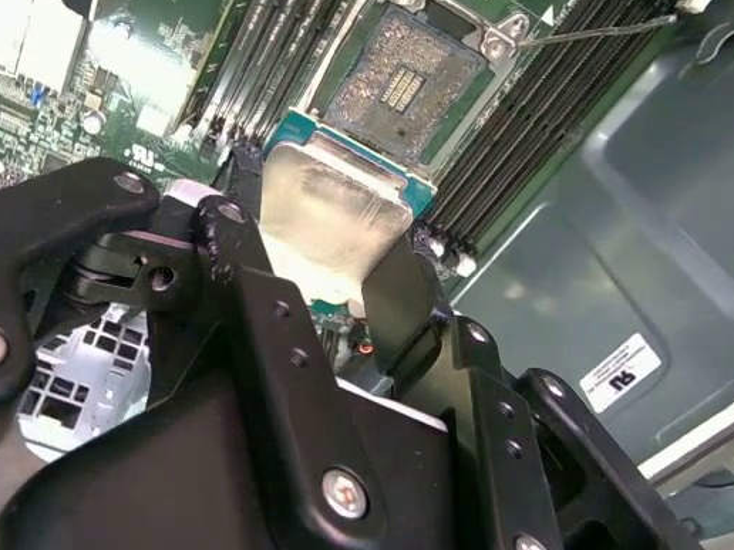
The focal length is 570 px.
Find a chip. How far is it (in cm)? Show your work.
Pixel: (413, 70)
Opposite edges: (358, 61), (445, 113)
Size in the image = √((445 - 358)² + (113 - 61)²) = 101 px
Physical size ≈ 4.7 cm
Depth = focal length · physical size / size in the image = 570 · 4.7 / 101 = 26.5 cm
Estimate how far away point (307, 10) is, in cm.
23.6
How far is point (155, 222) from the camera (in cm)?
10.8
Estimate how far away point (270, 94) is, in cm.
25.7
